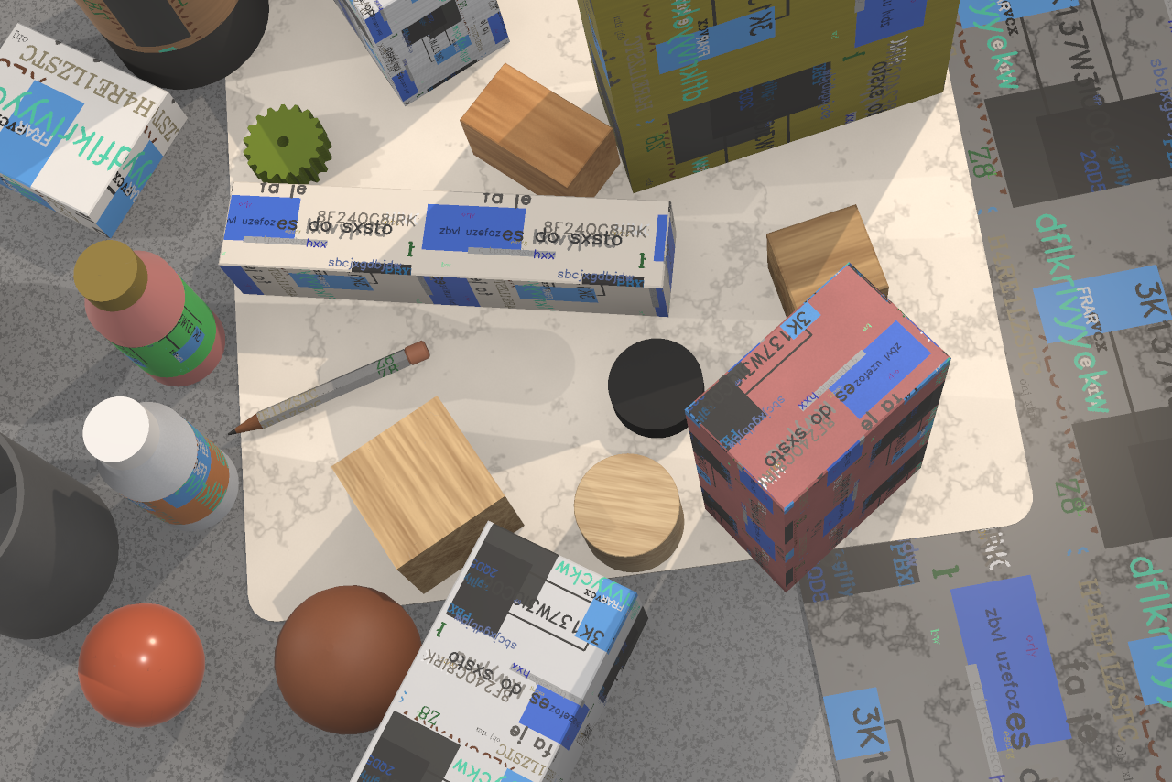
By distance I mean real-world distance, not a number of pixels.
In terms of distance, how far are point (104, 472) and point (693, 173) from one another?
0.321 meters

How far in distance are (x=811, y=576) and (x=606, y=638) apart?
0.807m

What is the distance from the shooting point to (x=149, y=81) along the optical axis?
89.4 centimetres

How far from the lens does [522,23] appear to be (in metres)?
0.882

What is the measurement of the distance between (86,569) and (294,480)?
106 millimetres

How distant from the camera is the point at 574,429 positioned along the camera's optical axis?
810mm

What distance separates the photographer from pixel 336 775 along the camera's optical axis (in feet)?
2.539

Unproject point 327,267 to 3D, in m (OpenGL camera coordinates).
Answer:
(-0.125, 0.060, -0.807)

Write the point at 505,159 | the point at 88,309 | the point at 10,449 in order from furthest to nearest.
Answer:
the point at 505,159
the point at 88,309
the point at 10,449

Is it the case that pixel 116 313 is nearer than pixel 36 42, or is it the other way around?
pixel 116 313

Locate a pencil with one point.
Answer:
[335,387]

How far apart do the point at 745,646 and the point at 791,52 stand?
0.272 meters

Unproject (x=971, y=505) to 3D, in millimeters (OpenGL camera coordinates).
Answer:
(179, -53, -776)

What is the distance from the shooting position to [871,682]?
1458 mm

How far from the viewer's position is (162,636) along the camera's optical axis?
0.753 meters

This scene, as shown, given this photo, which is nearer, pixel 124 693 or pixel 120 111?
pixel 124 693

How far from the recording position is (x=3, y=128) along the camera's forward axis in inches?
34.08

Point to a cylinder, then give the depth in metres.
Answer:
(629, 512), 0.758 metres

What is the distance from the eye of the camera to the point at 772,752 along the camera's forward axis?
2.474 feet
